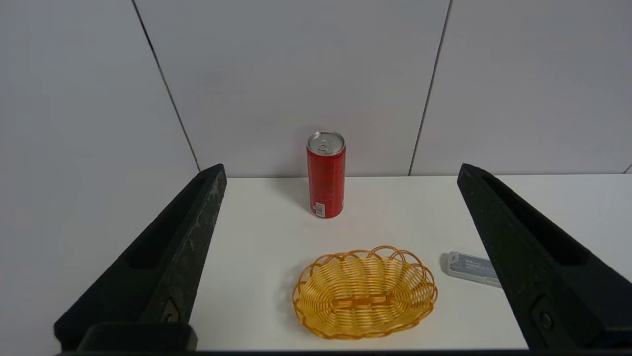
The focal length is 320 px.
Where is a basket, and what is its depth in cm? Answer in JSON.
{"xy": [365, 292], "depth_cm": 42.8}
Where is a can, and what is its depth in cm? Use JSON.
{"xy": [326, 142], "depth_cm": 45.3}
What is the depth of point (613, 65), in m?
0.44
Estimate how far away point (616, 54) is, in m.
0.43
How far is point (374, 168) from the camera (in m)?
0.60
